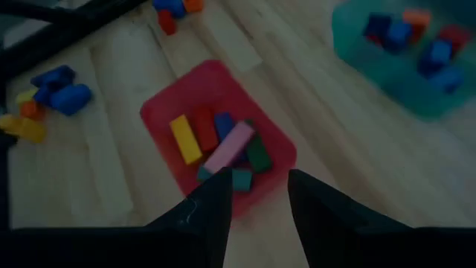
Looking at the red block near (x=204, y=125) and the blue block near (x=71, y=97), the camera sits closer to the red block.
The red plastic tub sits 350mm from the camera.
The estimated width of the blue block near (x=71, y=97) is 42mm.
